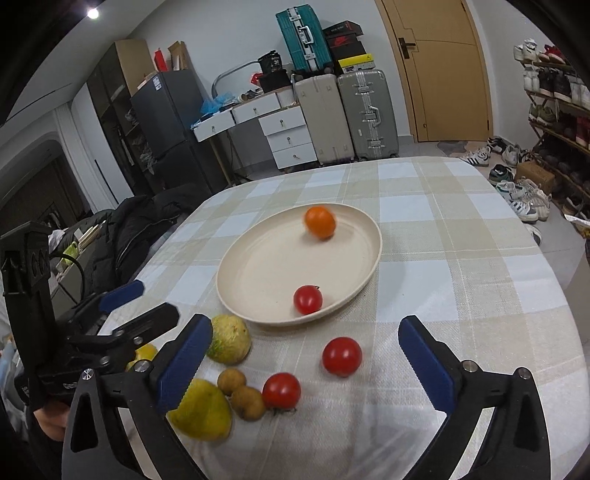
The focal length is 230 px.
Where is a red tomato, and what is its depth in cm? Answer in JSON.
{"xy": [343, 354], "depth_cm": 14.6}
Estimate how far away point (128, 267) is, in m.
0.589
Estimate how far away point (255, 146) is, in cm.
218.1
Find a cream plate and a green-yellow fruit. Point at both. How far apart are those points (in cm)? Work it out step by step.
Cream plate: pixel (275, 259), depth: about 29.0 cm
Green-yellow fruit: pixel (203, 412), depth: about 11.5 cm
Difference in the image plane: about 10.7 cm
Depth difference = 29.0 - 11.5 = 17.5 cm
Straight-line distance = sqrt(difference in the image plane^2 + depth difference^2) = sqrt(10.7^2 + 17.5^2) = 20.5 cm
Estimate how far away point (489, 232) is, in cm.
21.4
